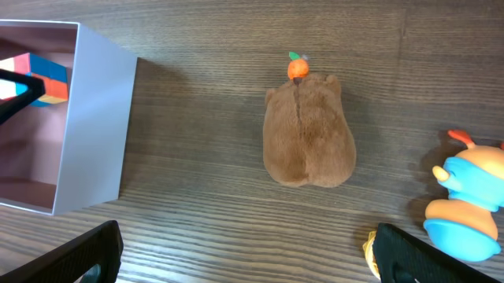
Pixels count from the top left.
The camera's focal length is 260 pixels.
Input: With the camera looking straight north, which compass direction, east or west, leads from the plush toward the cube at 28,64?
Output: west
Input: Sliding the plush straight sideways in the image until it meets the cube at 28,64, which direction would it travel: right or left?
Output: left
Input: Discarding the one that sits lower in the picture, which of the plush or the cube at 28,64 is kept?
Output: the cube
